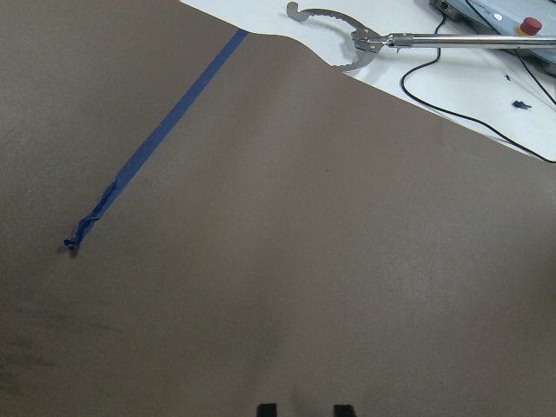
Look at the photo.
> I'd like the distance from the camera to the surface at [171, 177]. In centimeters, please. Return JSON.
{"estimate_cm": 27.3}
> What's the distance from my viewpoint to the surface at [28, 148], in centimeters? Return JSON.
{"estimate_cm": 26.2}
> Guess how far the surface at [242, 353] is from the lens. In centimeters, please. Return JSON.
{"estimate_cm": 22.2}
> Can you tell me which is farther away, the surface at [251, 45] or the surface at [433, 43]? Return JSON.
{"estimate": "surface at [433, 43]"}
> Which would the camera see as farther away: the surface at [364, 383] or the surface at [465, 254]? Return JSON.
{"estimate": "surface at [465, 254]"}
